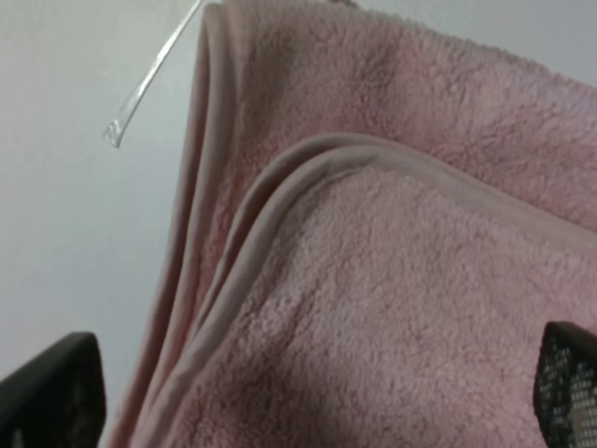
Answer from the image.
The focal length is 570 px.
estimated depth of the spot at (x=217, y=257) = 17.7 cm
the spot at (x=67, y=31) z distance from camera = 23.0 cm
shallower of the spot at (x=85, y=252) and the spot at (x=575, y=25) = The spot at (x=575, y=25)
